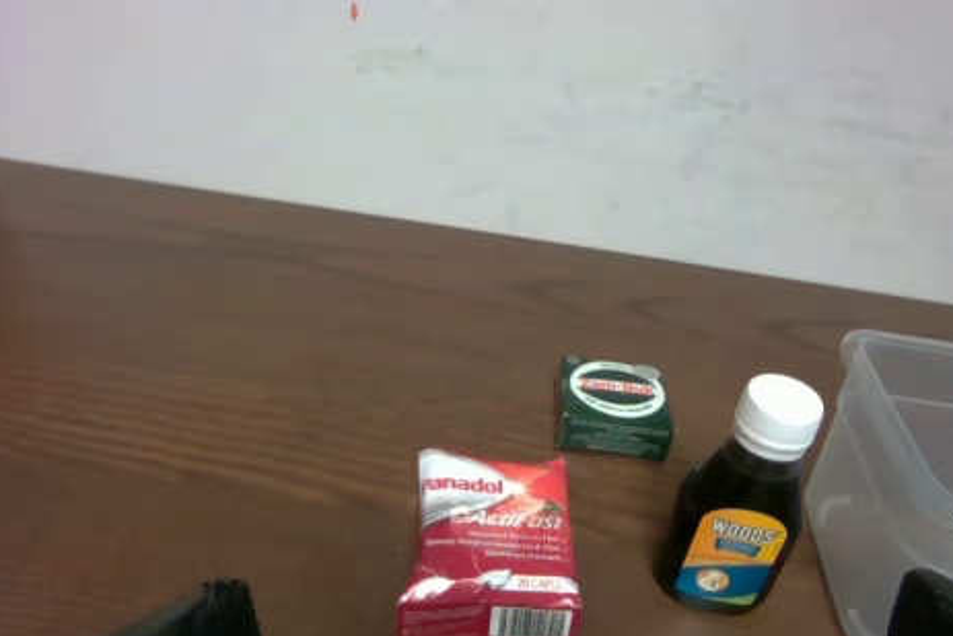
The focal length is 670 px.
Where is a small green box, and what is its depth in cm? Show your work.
Pixel: (616, 418)
Opposite edges: (559, 402), (670, 414)
Size in the image = √((670 − 559)² + (414 − 402)²) = 112 px
Actual size ≈ 6.2 cm
Depth = focal length × actual size / size in the image = 670 × 6.2 / 112 = 37.1 cm
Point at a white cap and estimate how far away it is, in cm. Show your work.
Pixel: (781, 410)
Opposite edges: (763, 458), (792, 378)
Size in the image = √((792 − 763)² + (458 − 378)²) = 85 px
Actual size ≈ 3.2 cm
Depth = focal length × actual size / size in the image = 670 × 3.2 / 85 = 25.2 cm
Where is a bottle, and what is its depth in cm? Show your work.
Pixel: (733, 527)
Opposite edges: (689, 474), (802, 513)
Size in the image = √((802 − 689)² + (513 − 474)²) = 120 px
Actual size ≈ 4.6 cm
Depth = focal length × actual size / size in the image = 670 × 4.6 / 120 = 25.7 cm
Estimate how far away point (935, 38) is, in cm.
49.6
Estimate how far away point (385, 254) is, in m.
0.55
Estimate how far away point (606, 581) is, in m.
0.30
